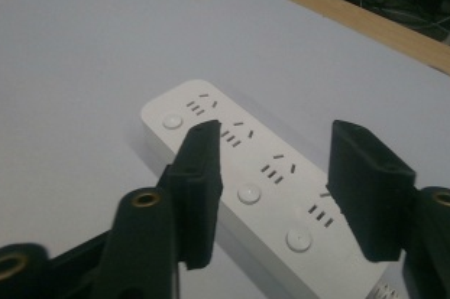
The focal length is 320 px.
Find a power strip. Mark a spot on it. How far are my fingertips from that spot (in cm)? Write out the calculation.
Where the fingertips would meet: pixel (265, 149), depth ≈ 11.2 cm
Power strip: pixel (278, 213), depth ≈ 19.3 cm
Forward = object depth − fingertip depth = 19.3 − 11.2 = 8.1 cm
Right of the fingertips ≈ 1.4 cm
Down from the fingertips ≈ 4.5 cm
Distance = √(forward² + right² + down²) = √(8.1² + 1.4² + 4.5²) = 9.4 cm
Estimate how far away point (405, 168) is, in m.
0.074
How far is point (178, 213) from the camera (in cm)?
7.3
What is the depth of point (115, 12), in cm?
38.9
